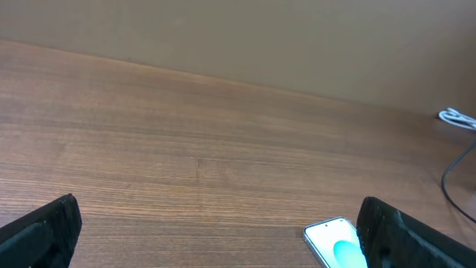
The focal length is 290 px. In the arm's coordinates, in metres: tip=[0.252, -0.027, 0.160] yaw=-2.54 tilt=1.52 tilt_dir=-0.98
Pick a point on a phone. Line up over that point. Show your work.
Phone: at (331, 236)
Going straight down, the gripper lands: below the image
Gap right in the image ≈ 0.171 m
Gap up in the image ≈ 0.146 m
Image right, in the arm's axes = (cos(yaw), sin(yaw)) = (cos(-2.54), sin(-2.54)) = (-0.824, -0.566)
Image up, in the arm's axes = (-sin(yaw), cos(yaw)) = (0.566, -0.824)
Move = gap right × image right + gap up × image up = 0.171 × (-0.824, -0.566) + 0.146 × (0.566, -0.824) = (-0.058, -0.217) m
Goal = tip + move = (0.252, -0.027) + (-0.058, -0.217) = (0.194, -0.244) m
Distance to move = √((-0.058)² + (-0.217)²) = 0.225 m
Already lined up (within 0.02 m)? 0.225 ≥ 0.02, so no
